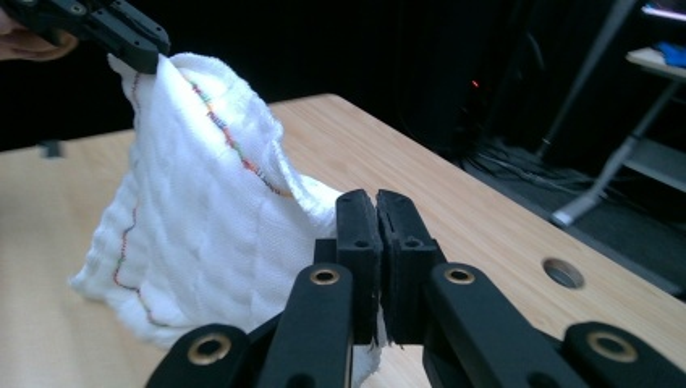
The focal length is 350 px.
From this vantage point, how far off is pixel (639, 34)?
159.0 centimetres
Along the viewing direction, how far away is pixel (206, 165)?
18.8 centimetres
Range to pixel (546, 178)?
189.0 centimetres
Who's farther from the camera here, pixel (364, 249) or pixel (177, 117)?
pixel (177, 117)
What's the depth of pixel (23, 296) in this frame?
30.4 centimetres
